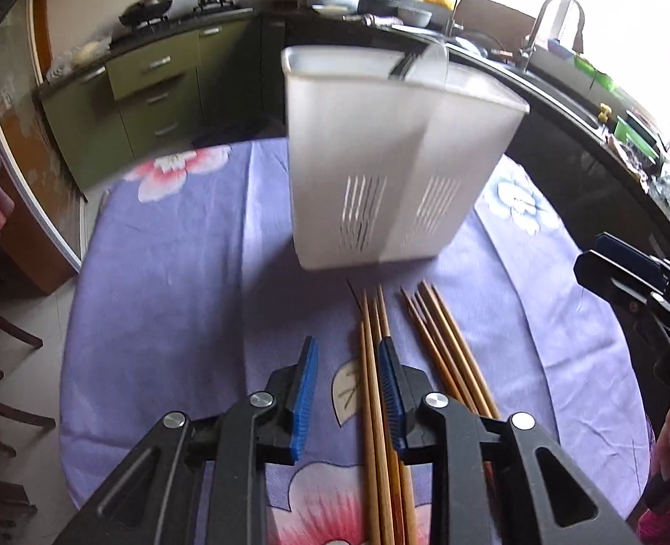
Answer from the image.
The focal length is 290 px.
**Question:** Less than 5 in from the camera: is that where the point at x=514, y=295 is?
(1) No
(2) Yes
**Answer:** 1

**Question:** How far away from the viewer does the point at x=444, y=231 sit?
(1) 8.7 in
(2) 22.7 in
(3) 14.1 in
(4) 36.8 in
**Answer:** 1

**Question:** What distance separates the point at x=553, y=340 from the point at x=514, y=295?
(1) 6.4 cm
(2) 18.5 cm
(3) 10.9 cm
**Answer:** 1

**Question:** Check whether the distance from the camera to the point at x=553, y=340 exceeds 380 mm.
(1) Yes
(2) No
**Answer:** 2

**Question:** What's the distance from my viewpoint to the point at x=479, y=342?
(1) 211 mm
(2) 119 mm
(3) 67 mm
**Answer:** 1

